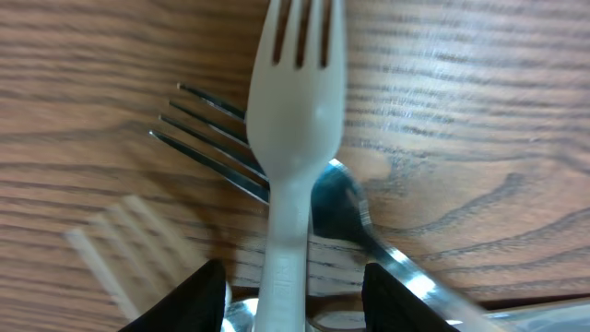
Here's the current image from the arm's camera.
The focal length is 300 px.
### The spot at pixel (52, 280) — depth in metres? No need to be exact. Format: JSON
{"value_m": 0.12}

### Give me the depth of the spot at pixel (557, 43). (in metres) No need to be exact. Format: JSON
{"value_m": 0.08}

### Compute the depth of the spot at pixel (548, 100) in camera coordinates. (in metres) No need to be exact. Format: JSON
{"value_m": 0.08}

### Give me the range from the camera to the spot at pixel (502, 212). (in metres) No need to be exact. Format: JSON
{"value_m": 0.09}

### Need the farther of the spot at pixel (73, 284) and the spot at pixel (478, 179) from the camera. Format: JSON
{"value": "spot at pixel (73, 284)"}

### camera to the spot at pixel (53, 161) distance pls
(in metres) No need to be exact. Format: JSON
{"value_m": 0.11}

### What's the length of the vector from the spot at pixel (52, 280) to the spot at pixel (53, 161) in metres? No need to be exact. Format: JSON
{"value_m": 0.05}

